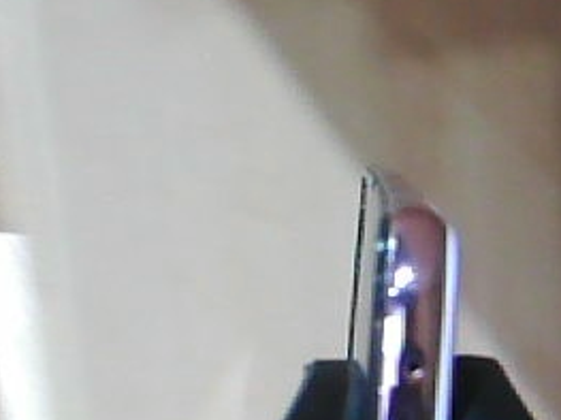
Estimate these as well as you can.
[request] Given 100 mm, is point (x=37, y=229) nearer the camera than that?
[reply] No
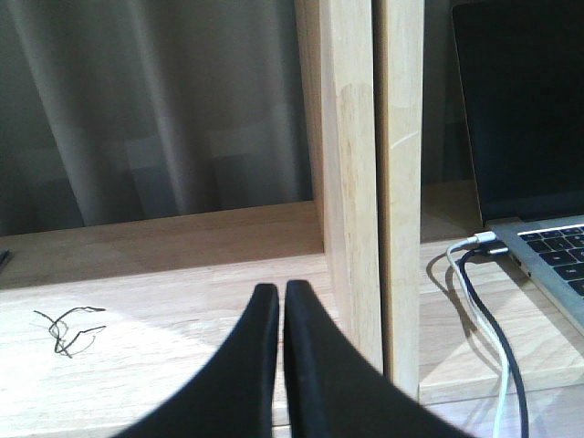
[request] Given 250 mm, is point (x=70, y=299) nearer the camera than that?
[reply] No
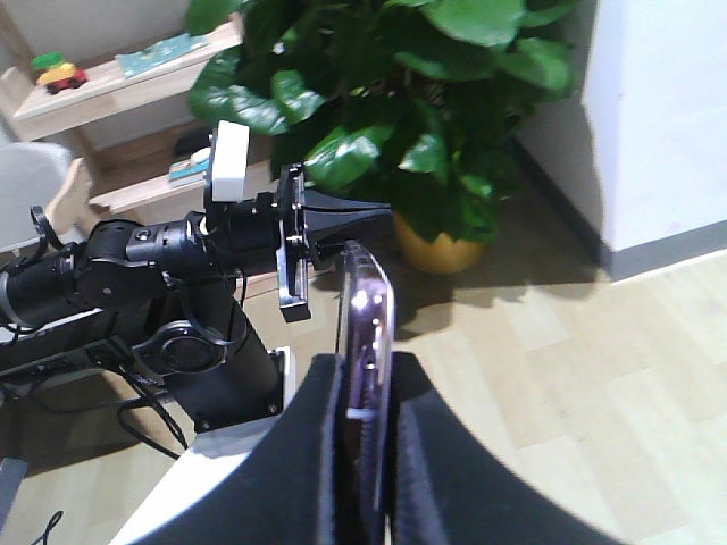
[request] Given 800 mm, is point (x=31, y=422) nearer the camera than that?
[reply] No
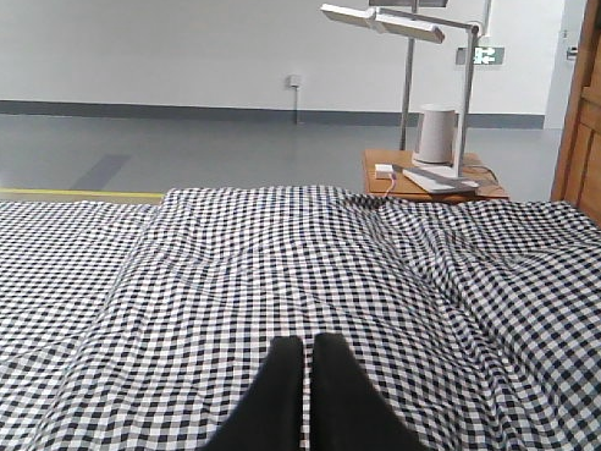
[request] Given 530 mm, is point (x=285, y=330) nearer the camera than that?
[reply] No
